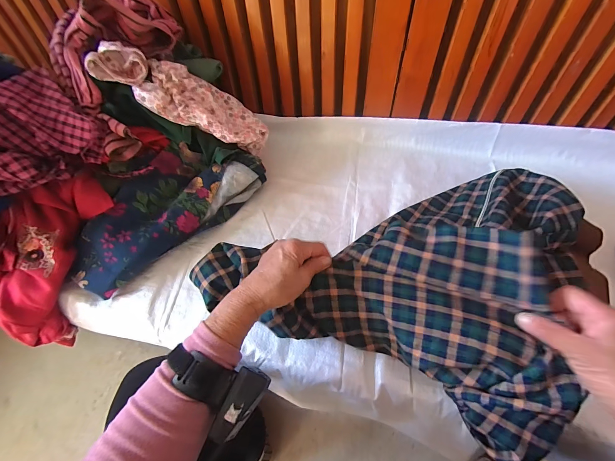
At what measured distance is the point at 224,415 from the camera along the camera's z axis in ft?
0.919

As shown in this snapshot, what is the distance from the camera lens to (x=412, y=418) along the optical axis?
15.16 inches

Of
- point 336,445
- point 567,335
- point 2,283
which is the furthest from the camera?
point 336,445

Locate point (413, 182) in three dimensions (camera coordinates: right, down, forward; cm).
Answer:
(20.7, -9.3, 55.7)

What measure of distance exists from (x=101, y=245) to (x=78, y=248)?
0.139 ft

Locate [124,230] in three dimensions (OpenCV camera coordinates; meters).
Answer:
(-0.301, 0.000, 0.467)

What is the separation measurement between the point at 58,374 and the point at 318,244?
85.7 centimetres

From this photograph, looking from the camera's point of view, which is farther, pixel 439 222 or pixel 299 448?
pixel 299 448

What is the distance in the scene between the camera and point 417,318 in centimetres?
33.0

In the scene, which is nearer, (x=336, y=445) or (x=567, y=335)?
(x=567, y=335)

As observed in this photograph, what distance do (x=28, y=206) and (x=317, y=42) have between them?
1.837 ft

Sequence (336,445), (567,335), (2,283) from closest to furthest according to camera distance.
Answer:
(567,335) → (2,283) → (336,445)

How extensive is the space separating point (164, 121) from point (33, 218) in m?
0.260

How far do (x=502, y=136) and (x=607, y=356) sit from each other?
43.5cm

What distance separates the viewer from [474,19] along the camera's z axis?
43.8 centimetres

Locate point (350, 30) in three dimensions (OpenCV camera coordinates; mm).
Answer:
(73, -343, 489)

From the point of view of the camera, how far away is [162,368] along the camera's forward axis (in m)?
0.288

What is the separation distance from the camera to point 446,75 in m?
0.503

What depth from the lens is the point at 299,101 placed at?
2.001ft

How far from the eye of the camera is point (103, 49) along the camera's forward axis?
422 millimetres

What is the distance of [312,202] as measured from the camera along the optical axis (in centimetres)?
55.8

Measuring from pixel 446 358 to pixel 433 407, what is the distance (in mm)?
99

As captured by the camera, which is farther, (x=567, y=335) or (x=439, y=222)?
(x=439, y=222)
